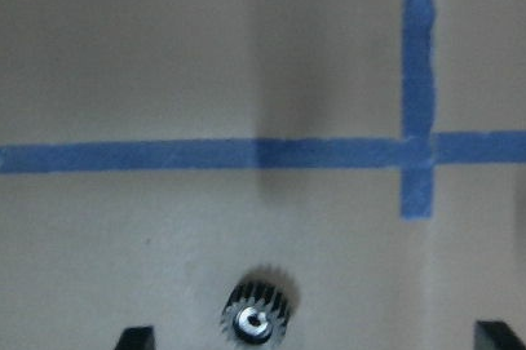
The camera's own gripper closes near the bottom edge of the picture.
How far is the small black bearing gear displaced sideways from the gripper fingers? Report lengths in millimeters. 15 mm left
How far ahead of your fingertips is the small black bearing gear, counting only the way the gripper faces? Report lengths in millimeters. roughly 38 mm
